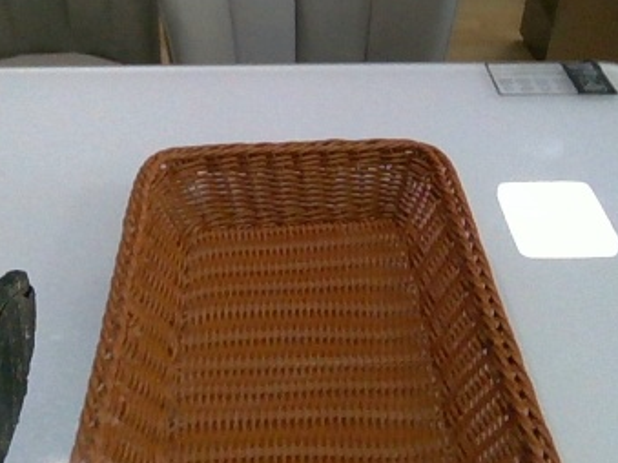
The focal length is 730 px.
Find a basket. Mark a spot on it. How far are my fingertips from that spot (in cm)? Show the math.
Where the fingertips would meet: at (332, 295), depth ~ 10.0 cm
Basket: at (309, 387), depth ~ 46.1 cm
Forward = object depth - fingertip depth = 46.1 - 10.0 = 36.1 cm
Right of the fingertips ~ 1.3 cm
Down from the fingertips ~ 14.0 cm
Straight-line distance = sqrt(forward**2 + right**2 + down**2) = sqrt(36.1**2 + 1.3**2 + 14.0**2) = 38.7 cm
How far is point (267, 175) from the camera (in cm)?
57.7
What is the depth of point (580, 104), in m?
0.793
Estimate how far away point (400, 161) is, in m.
0.573
